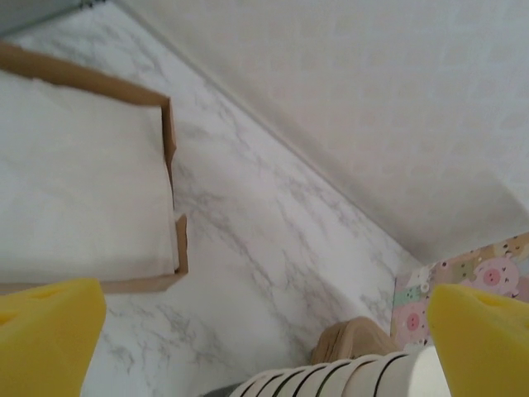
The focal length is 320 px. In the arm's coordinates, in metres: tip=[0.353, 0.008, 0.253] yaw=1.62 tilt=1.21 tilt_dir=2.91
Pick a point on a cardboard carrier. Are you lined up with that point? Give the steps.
Cardboard carrier: pixel (17, 61)
Spot straight below the gripper: (88, 370)
Gap right in the picture ≈ -0.140 m
Gap up in the picture ≈ 0.238 m
Picture right, in the arm's axes = (cos(yaw), sin(yaw)) = (cos(1.62), sin(1.62)) = (-0.049, 0.999)
Picture up, in the arm's axes = (-sin(yaw), cos(yaw)) = (-0.999, -0.049)
Move = gap right · picture right + gap up · picture up = -0.140 · (-0.049, 0.999) + 0.238 · (-0.999, -0.049) = (-0.231, -0.152) m
Goal = tip + move = (0.353, 0.008) + (-0.231, -0.152) = (0.122, -0.144) m
Distance to move = √((-0.231)² + (-0.152)²) = 0.277 m
Lined up (within 0.02 m)? 0.277 ≥ 0.02, so no
